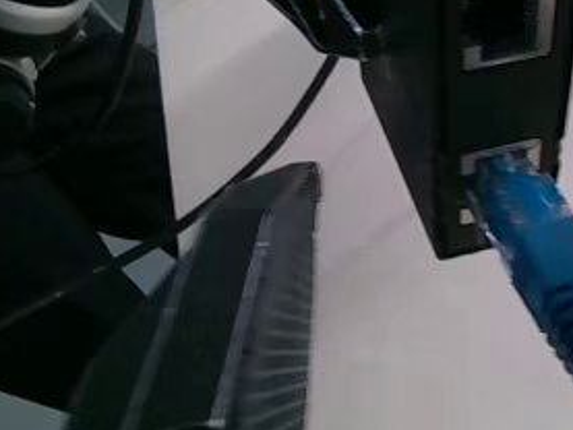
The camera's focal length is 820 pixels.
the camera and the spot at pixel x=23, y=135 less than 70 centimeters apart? Yes.
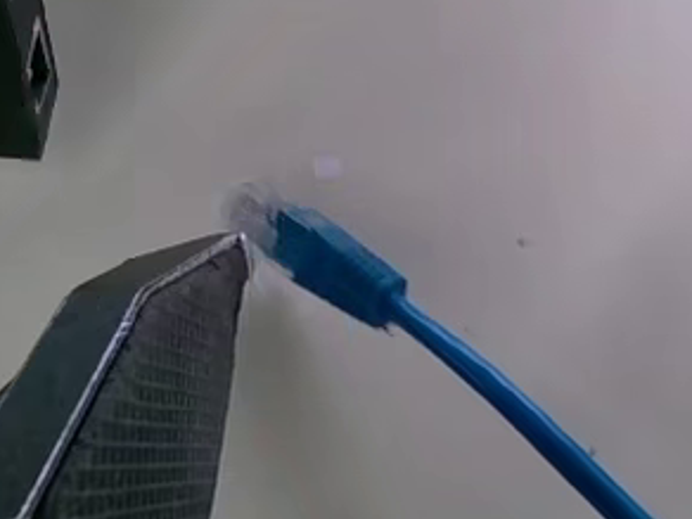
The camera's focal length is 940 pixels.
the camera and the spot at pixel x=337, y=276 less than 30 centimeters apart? Yes.
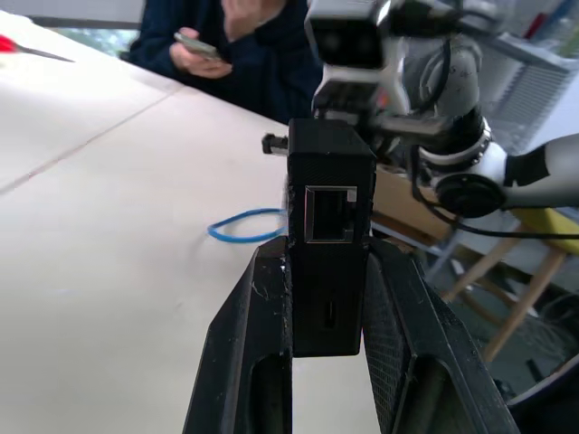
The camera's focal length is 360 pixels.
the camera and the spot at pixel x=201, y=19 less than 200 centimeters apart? Yes.
